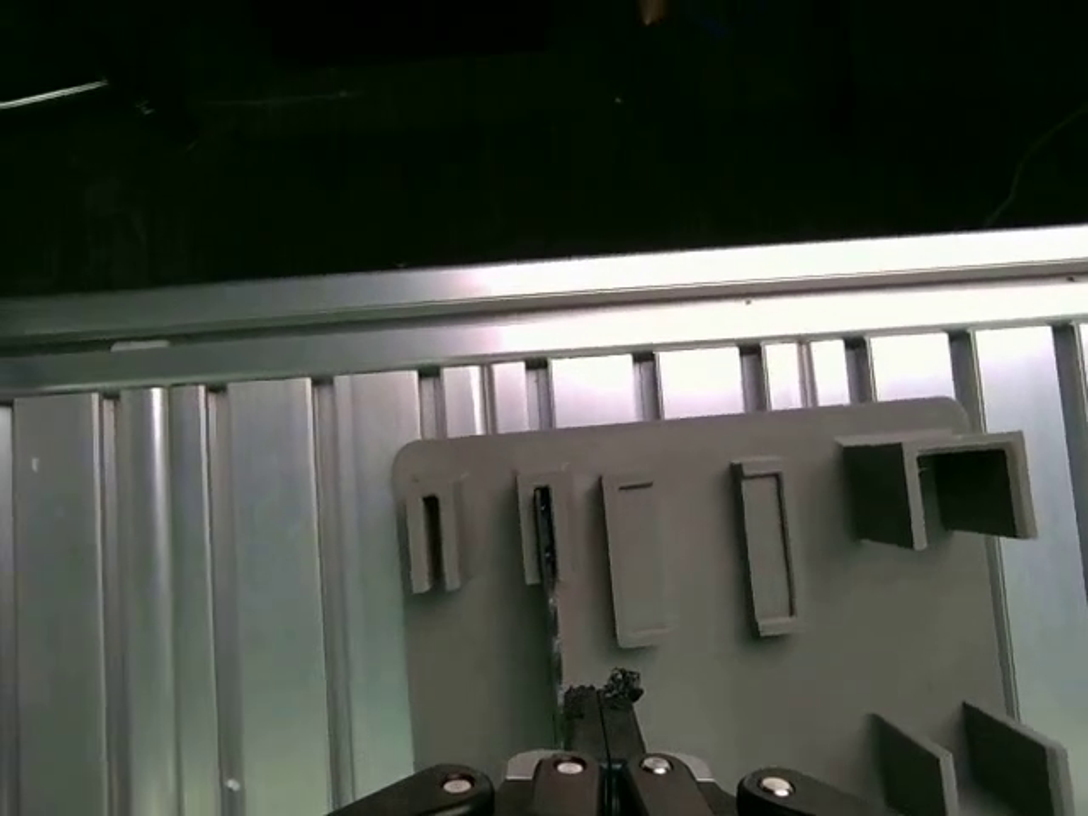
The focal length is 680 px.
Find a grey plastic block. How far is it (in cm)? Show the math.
Pixel: (765, 492)
Edges: (761, 458), (781, 635)
Span in the image = √((781 - 761)² + (635 - 458)²) = 178 px
Real span ≈ 6.0 cm
Distance from the camera = focal length · real span / span in the image = 680 · 6.0 / 178 = 22.9 cm
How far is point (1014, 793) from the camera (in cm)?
21.3
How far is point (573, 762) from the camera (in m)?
0.124
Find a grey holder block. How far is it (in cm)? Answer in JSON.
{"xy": [964, 492], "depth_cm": 22.6}
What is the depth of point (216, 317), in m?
0.245
